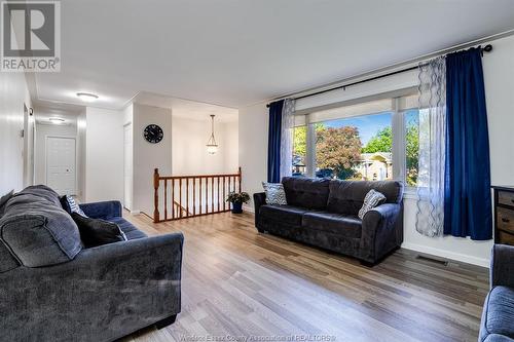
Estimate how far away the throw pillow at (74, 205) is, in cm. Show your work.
Endpoints: (60, 197), (87, 217)
Physical span ≈ 32.2 cm
Apparent span = √((87 − 60)² + (217 − 197)²) = 34 px
Focal length ≈ 250 px
Distance = focal length × physical span ÷ apparent span = 250 × 32.2 ÷ 34 = 236.8 cm
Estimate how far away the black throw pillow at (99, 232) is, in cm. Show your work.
Endpoints: (71, 214), (126, 239)
Physical span ≈ 39.9 cm
Apparent span = √((126 − 71)² + (239 − 214)²) = 60 px
Distance = focal length × physical span ÷ apparent span = 250 × 39.9 ÷ 60 = 166.2 cm
